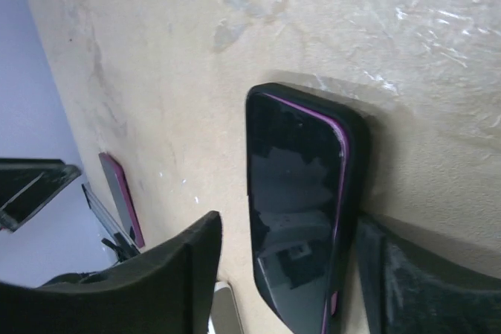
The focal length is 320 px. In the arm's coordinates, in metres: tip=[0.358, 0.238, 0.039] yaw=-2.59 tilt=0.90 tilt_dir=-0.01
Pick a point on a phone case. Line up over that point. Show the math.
Phone case: pixel (348, 126)
Where the gripper would land: (301, 210)
Error right in the image ~ 0.021 m
Error up in the image ~ 0.046 m
Image right, in the arm's axes = (cos(yaw), sin(yaw)) = (cos(-2.59), sin(-2.59)) = (-0.852, -0.524)
Image up, in the arm's axes = (-sin(yaw), cos(yaw)) = (0.524, -0.852)
Move = error right * image right + error up * image up = 0.021 * (-0.852, -0.524) + 0.046 * (0.524, -0.852) = (0.006, -0.050) m
New position = tip + move = (0.358, 0.238) + (0.006, -0.050) = (0.364, 0.188) m
Length of the move = sqrt(0.006**2 + (-0.050)**2) = 0.050 m
Lined up before moving (within 0.02 m)? 0.050 >= 0.02, so no
